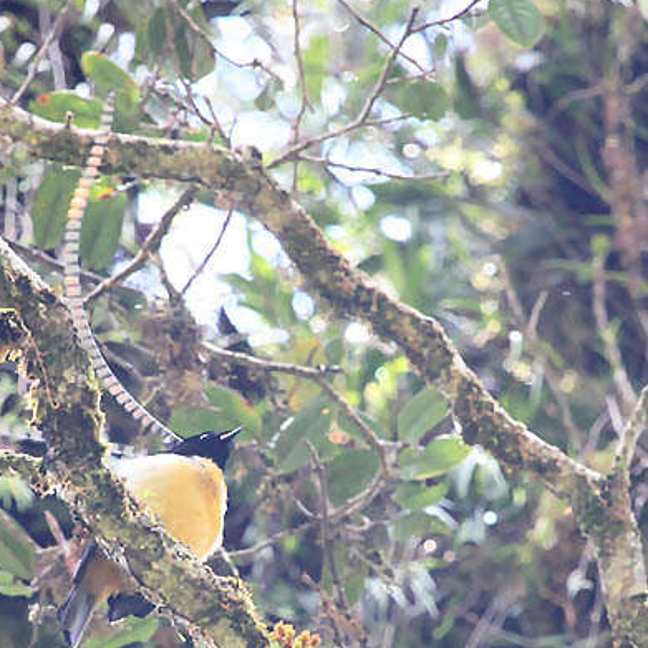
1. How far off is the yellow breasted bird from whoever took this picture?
4.7 ft
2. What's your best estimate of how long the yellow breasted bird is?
0.7 ft
